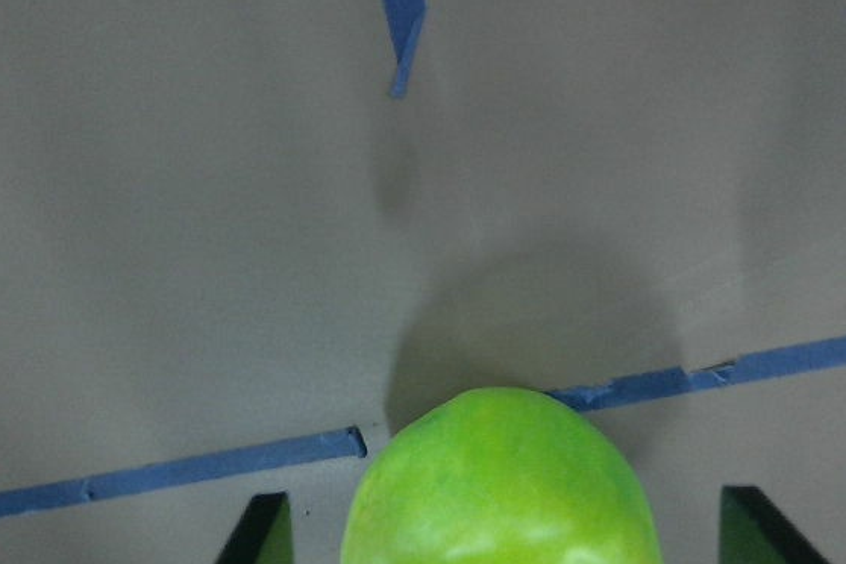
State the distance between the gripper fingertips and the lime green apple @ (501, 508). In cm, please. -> My estimate: 0.7 cm.
